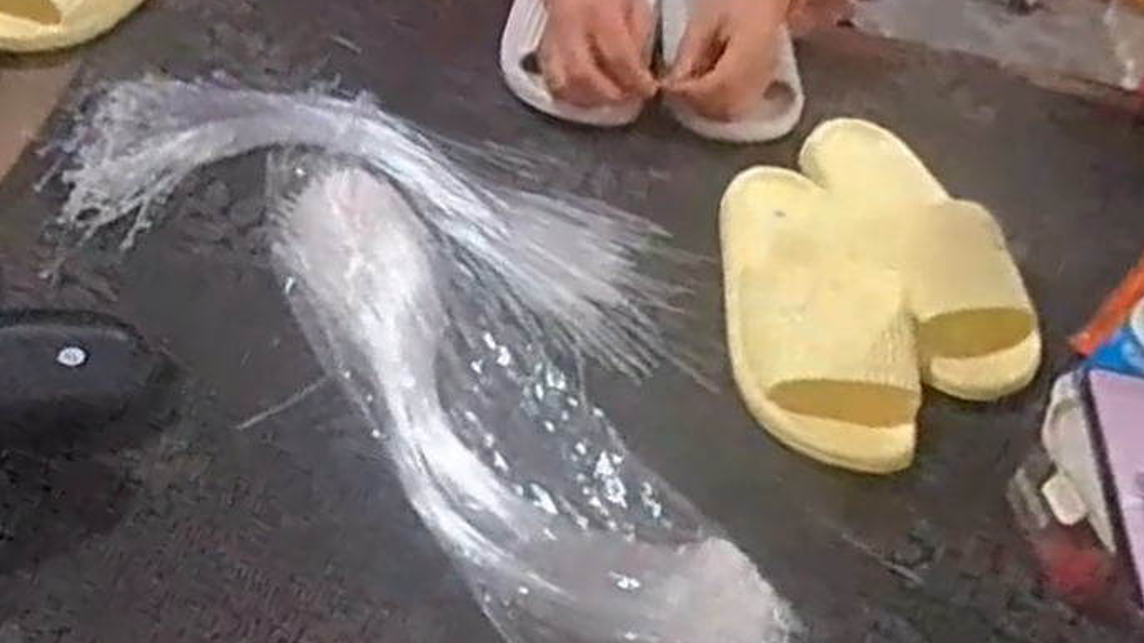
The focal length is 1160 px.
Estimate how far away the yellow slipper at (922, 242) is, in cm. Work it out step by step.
Edge pixels: (853, 118), (1015, 395)
Real size across the line of sight ≈ 21.9 cm
Apparent size = sqrt((1015 - 853)^2 + (395 - 118)^2) = 321 px
Depth = focal length * real size / apparent size = 1160 * 21.9 / 321 = 79.1 cm
